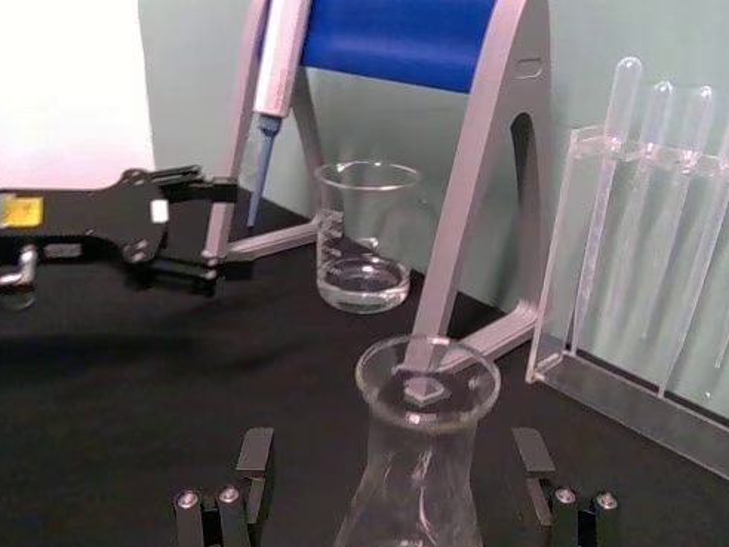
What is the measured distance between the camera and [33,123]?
93.0 centimetres

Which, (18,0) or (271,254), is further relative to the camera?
(18,0)

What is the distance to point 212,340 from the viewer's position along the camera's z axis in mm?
472

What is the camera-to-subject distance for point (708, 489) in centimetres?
34.2

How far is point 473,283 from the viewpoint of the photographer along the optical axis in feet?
1.829

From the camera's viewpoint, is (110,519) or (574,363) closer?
(110,519)

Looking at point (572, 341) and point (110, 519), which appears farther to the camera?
point (572, 341)

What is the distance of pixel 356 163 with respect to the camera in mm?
551

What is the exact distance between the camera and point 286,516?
1.039 feet

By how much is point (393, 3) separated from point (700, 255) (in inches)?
10.90

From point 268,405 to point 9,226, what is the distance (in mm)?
194

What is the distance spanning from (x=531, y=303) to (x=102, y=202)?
0.337 metres

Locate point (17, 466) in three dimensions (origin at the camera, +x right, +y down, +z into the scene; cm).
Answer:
(-20.4, 11.3, 34.2)

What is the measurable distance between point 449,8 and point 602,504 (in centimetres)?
33.9

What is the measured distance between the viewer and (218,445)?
0.364m

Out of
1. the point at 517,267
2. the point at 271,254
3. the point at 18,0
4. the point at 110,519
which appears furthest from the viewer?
the point at 18,0

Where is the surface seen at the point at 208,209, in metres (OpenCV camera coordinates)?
(-0.202, -0.083, 0.753)

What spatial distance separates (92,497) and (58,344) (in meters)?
0.178

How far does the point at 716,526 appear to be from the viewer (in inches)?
12.55

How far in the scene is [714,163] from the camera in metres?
0.320

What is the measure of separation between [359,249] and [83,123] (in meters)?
0.711

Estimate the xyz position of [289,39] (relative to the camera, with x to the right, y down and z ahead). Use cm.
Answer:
(-6.2, -19.3, 47.6)

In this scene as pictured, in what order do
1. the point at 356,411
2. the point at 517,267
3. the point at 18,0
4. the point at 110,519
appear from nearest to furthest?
the point at 110,519, the point at 356,411, the point at 517,267, the point at 18,0
